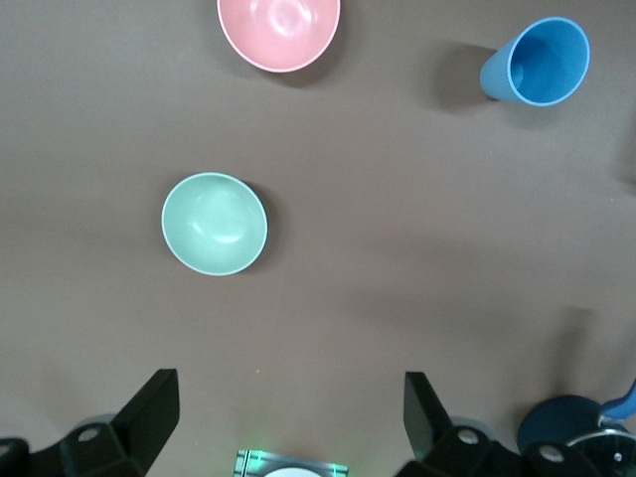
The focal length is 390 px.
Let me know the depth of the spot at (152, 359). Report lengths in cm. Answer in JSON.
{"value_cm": 60.2}
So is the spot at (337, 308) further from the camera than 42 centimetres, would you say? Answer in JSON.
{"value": true}
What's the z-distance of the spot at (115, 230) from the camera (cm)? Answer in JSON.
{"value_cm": 54.6}
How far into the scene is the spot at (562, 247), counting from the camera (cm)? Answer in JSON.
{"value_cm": 54.9}
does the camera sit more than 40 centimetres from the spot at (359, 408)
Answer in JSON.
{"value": true}
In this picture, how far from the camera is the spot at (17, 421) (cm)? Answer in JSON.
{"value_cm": 63.6}
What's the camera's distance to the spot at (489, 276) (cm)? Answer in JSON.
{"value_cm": 56.2}
